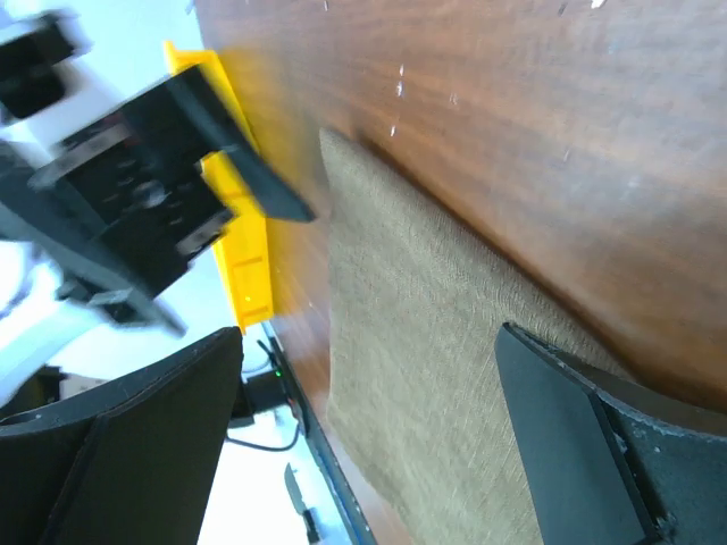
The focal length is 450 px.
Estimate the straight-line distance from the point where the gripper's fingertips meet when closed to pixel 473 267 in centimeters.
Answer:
4.3

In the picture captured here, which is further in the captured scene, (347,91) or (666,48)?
(347,91)

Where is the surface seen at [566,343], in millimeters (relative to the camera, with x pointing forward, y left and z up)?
(125, -54, -18)

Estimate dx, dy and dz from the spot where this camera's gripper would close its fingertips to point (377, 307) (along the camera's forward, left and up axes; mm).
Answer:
(98, -4, 3)

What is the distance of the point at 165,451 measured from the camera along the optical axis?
0.308 ft

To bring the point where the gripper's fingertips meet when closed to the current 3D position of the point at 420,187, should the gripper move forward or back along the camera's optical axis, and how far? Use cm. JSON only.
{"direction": "forward", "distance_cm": 3.5}

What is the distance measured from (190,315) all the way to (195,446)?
89.8cm

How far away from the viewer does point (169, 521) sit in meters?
0.097

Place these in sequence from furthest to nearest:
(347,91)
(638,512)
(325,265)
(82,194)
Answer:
(325,265) → (82,194) → (347,91) → (638,512)

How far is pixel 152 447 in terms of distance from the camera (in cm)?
8.9

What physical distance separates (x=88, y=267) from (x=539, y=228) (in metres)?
0.224

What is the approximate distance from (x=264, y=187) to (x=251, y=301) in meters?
0.423

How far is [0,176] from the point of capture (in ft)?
0.710

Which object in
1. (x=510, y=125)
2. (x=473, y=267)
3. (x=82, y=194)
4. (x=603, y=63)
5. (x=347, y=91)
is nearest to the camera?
(x=603, y=63)

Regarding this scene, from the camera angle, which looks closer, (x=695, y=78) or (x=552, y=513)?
(x=695, y=78)

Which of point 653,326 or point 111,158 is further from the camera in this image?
point 111,158

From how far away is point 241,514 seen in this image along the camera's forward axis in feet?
7.442

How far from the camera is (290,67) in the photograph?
0.996 feet

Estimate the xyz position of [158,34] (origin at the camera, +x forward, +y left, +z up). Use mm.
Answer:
(684, 332, 380)

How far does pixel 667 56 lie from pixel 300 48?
0.782 ft

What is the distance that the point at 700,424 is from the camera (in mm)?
74

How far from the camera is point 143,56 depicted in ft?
2.260

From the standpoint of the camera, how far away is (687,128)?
0.084m

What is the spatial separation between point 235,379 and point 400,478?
0.635 feet

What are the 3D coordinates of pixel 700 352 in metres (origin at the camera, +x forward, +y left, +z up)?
(0.093, -0.069, -0.015)

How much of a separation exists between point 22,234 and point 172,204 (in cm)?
8.1

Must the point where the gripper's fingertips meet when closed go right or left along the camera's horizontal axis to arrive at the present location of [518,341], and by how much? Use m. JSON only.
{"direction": "right", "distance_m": 0.045}
